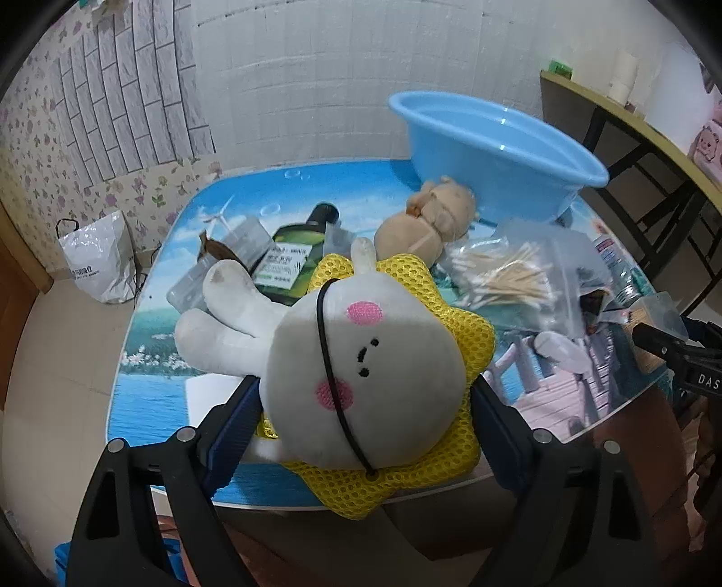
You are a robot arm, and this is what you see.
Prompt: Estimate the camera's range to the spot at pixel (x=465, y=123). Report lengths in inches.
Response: Approx. 12.4 in.

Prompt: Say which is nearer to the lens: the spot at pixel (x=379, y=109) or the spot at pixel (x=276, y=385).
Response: The spot at pixel (x=276, y=385).

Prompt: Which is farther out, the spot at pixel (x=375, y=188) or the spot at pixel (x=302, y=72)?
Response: The spot at pixel (x=302, y=72).

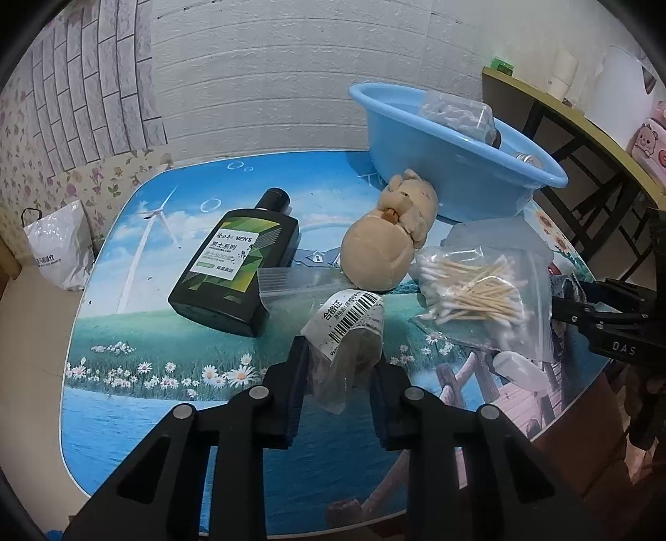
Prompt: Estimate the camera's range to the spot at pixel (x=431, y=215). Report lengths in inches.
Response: Approx. 7.0 in.

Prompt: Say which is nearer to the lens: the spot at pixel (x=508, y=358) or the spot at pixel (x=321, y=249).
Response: The spot at pixel (x=508, y=358).

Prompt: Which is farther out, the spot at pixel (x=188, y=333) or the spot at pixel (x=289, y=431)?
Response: The spot at pixel (x=188, y=333).

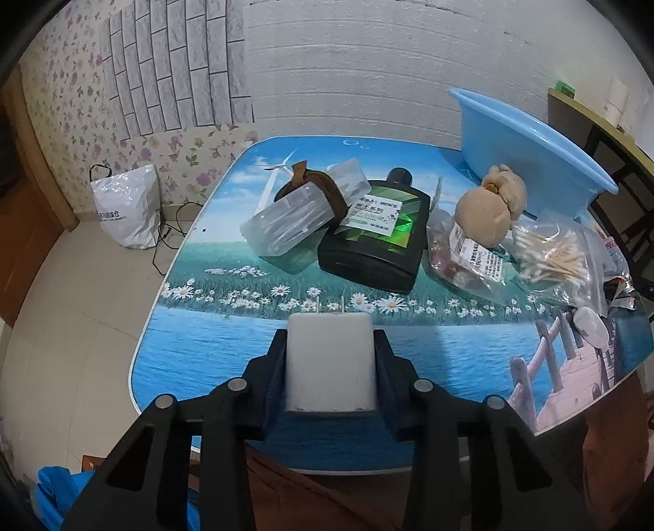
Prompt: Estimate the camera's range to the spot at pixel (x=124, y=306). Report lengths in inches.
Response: Approx. 29.4 in.

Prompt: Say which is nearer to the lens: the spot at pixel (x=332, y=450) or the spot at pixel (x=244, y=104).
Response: The spot at pixel (x=332, y=450).

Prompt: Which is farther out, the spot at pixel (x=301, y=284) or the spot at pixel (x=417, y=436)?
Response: The spot at pixel (x=301, y=284).

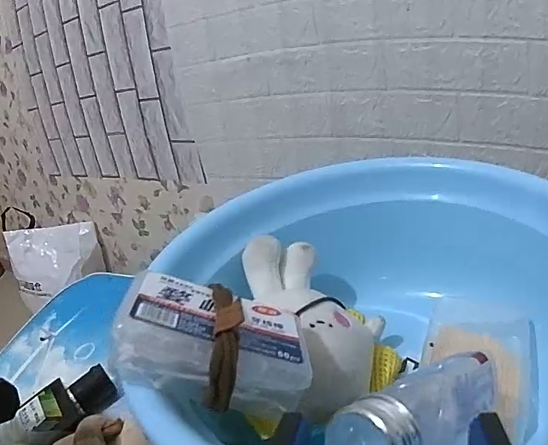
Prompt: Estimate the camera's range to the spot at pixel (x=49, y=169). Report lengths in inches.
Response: Approx. 49.8 in.

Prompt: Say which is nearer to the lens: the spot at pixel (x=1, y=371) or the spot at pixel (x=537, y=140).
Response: The spot at pixel (x=1, y=371).

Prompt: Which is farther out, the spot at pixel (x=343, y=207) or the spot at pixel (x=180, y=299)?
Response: The spot at pixel (x=343, y=207).

